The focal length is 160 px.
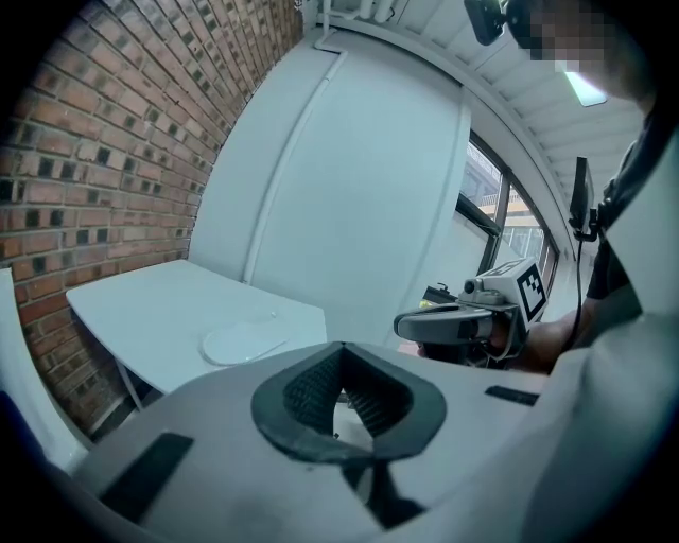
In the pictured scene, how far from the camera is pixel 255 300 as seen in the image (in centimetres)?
61.9

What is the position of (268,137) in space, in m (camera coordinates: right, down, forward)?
(-0.386, -0.697, 0.669)

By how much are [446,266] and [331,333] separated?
1171mm

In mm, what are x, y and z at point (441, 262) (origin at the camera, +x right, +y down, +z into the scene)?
(903, -49, 1308)

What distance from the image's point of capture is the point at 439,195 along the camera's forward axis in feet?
2.754

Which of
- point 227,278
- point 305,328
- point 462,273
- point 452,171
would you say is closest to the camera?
point 305,328

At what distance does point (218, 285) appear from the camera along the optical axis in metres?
0.591

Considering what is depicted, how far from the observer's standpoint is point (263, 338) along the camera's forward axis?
0.425 meters

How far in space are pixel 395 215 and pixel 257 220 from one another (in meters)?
0.727

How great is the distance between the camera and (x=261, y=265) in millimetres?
792

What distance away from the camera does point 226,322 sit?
1.354 feet

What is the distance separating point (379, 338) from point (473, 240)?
1.345m

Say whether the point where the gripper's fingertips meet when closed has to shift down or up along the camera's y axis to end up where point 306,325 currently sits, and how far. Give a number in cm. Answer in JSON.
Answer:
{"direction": "down", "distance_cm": 17.2}

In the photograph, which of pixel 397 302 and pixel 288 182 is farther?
pixel 397 302

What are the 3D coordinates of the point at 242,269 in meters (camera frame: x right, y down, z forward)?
(-0.525, 0.010, 0.770)

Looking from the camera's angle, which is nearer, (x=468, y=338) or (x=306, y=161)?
(x=468, y=338)

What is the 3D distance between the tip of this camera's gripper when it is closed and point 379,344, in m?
0.977

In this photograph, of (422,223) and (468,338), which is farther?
(422,223)

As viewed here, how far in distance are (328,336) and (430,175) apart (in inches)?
45.00

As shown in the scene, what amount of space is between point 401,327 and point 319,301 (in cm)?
74.4

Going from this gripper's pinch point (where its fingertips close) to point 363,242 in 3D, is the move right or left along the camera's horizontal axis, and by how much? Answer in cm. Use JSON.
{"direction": "right", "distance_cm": 10.7}

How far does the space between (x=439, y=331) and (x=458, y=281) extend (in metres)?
1.622

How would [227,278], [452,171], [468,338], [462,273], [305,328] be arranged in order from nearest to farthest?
[468,338]
[305,328]
[227,278]
[452,171]
[462,273]

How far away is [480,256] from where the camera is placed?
1.355m

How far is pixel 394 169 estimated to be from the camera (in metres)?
0.785

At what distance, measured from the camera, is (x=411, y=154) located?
2.556ft

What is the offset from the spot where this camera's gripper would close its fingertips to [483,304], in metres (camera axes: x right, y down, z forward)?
(0.154, -0.011, 0.036)
